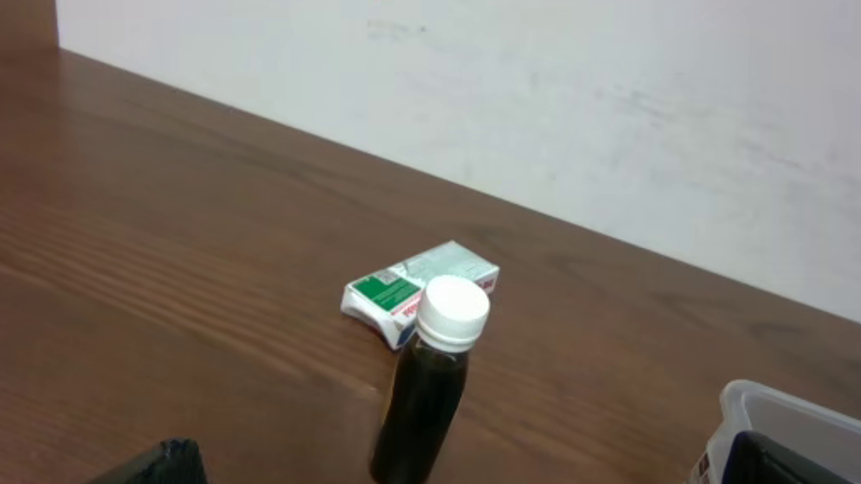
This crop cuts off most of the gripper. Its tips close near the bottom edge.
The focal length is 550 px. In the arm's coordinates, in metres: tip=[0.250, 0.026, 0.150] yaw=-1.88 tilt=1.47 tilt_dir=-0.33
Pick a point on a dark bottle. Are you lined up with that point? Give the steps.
Dark bottle: pixel (454, 307)
Where the gripper would land if lowered vertically: below the picture
Error right in the picture ≈ 0.017 m
Error up in the picture ≈ 0.125 m
Picture right, in the arm's axes = (cos(yaw), sin(yaw)) = (cos(-1.88), sin(-1.88)) = (-0.304, -0.953)
Picture up, in the arm's axes = (-sin(yaw), cos(yaw)) = (0.953, -0.304)
Move = error right × picture right + error up × picture up = 0.017 × (-0.304, -0.953) + 0.125 × (0.953, -0.304) = (0.114, -0.054) m
New position = tip + move = (0.250, 0.026) + (0.114, -0.054) = (0.364, -0.028) m
Distance to move = √(0.114² + (-0.054)²) = 0.126 m
Lined up (within 0.02 m)? 0.126 ≥ 0.02, so no
